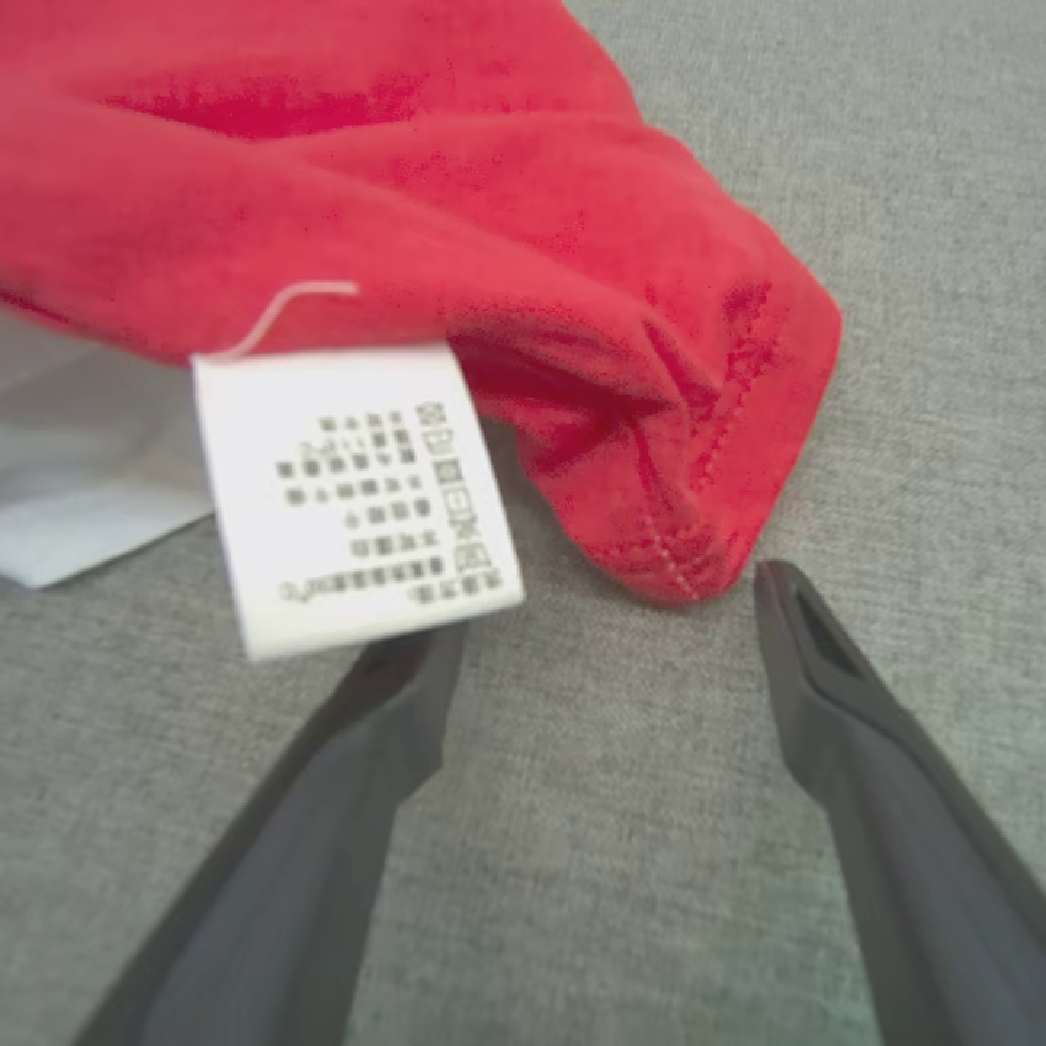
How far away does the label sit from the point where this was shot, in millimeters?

I'd estimate 68 mm.

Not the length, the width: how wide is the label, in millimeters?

26 mm, roughly.

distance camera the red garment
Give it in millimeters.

About 69 mm.

